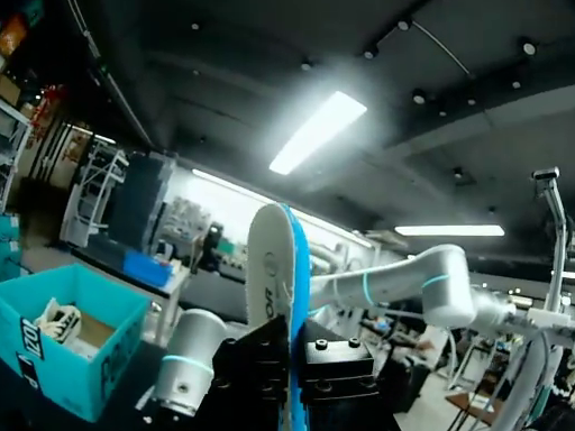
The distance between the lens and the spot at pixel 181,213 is 189.5in.
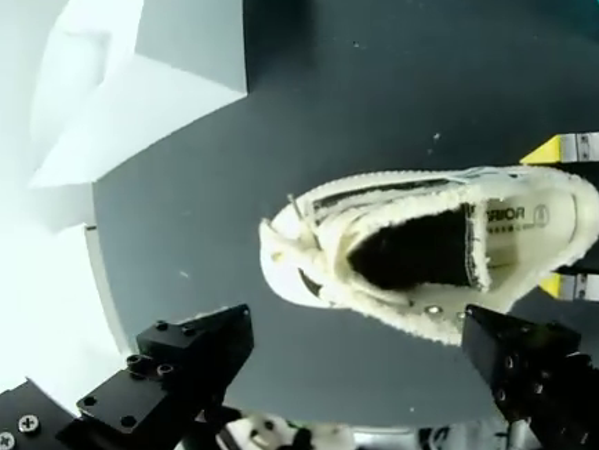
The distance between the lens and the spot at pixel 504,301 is 5.5in.
